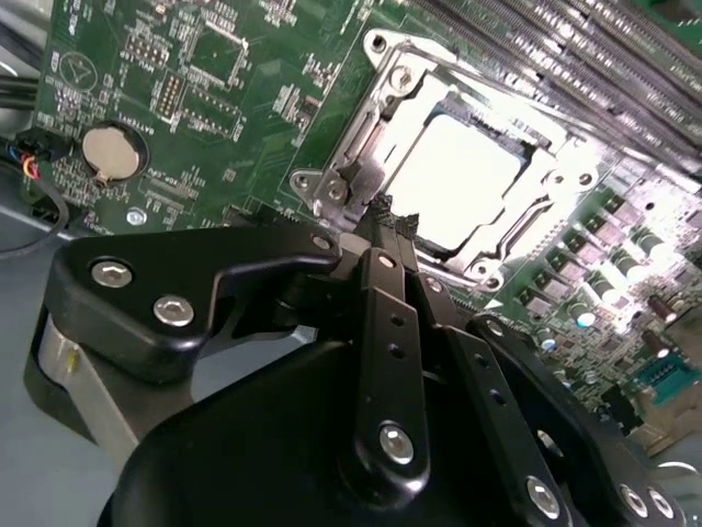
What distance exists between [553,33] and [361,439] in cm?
14.1

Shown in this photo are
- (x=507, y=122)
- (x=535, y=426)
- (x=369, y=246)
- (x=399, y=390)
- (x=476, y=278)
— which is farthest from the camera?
(x=476, y=278)

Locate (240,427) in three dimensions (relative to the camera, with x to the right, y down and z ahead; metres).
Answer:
(-0.016, 0.024, 0.063)

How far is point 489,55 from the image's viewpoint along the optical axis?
143 millimetres

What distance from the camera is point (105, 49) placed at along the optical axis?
144 millimetres

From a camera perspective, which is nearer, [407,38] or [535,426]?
[535,426]

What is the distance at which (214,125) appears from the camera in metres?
0.16

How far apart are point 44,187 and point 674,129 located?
0.737 feet

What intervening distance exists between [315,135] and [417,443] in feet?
0.40

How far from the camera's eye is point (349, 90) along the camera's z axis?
5.93 inches

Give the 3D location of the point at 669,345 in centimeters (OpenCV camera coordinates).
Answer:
(15.3, 4.0, 20.5)

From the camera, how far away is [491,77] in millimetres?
146

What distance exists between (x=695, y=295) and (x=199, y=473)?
226 mm

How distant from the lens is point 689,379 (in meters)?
0.21

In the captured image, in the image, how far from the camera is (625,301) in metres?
0.20

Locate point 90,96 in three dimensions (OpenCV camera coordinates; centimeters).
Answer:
(-9.1, -5.8, 15.2)

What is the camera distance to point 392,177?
0.524ft

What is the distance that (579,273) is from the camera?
0.18 m

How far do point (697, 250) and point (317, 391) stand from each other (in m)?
0.19

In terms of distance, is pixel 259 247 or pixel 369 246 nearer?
pixel 259 247

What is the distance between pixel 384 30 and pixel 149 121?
0.09m

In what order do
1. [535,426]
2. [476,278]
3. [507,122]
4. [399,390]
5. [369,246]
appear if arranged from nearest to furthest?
1. [399,390]
2. [535,426]
3. [369,246]
4. [507,122]
5. [476,278]

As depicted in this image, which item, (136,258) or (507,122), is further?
(507,122)
